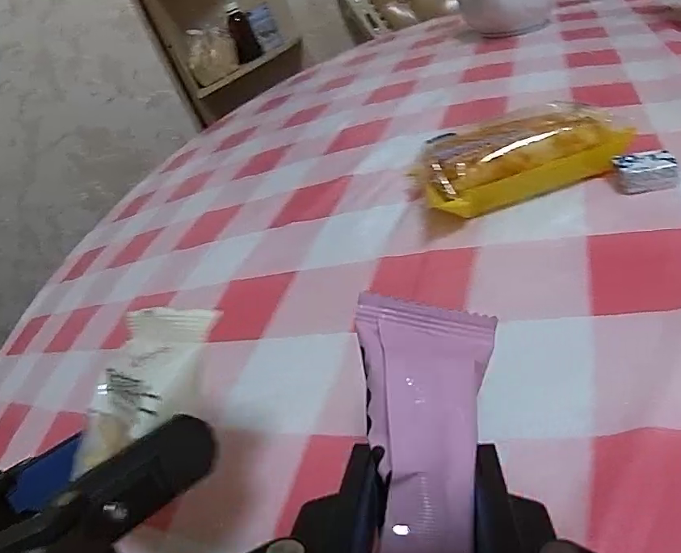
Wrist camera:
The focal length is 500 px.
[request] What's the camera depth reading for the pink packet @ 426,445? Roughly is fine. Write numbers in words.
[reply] one hundred nine millimetres
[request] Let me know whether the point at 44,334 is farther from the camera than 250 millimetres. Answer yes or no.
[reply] yes
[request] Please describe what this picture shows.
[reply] The picture shows a table covered with a red and white checkered cloth, on which several wrapped items rest, while black gripper parts in the foreground hold a pinkish-purple packet and a shelf with a few items stands in the background.
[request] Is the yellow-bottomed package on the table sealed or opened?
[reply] It appears sealed
